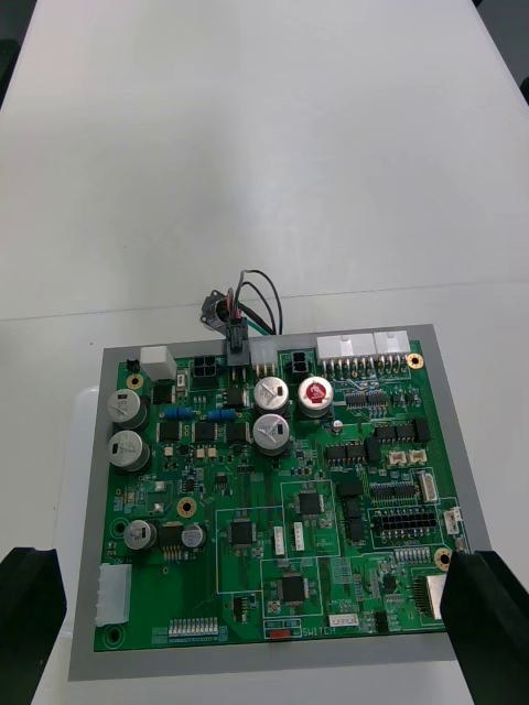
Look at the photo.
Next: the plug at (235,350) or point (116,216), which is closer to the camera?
the plug at (235,350)
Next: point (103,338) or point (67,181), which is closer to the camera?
point (103,338)
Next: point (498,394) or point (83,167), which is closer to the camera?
point (498,394)
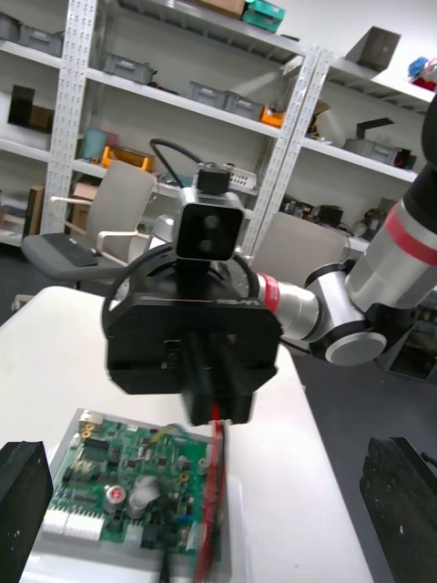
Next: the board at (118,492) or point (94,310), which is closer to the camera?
the board at (118,492)
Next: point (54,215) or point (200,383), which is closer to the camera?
point (200,383)
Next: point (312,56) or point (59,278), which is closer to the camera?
point (59,278)
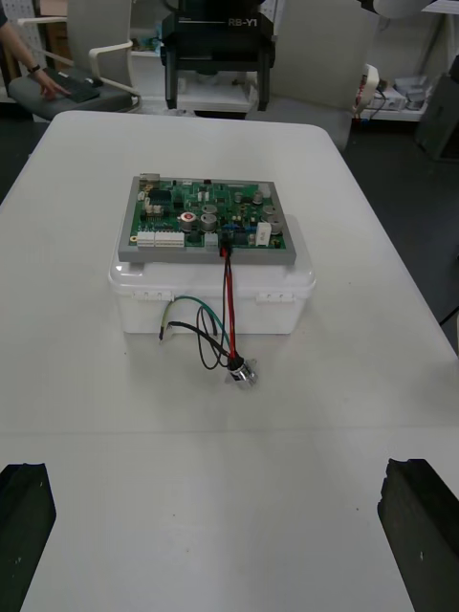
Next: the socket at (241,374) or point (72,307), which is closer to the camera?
the socket at (241,374)
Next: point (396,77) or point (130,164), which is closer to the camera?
point (130,164)
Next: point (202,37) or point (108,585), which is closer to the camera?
point (108,585)
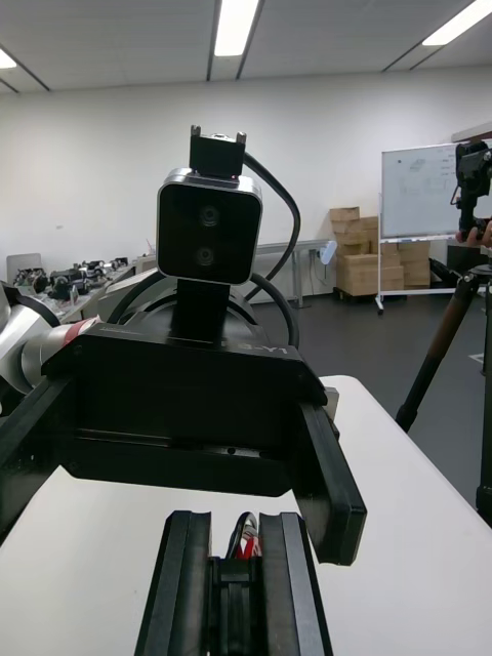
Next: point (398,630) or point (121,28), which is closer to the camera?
point (398,630)
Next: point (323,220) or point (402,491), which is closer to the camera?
point (402,491)
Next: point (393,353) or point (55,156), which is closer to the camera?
point (393,353)
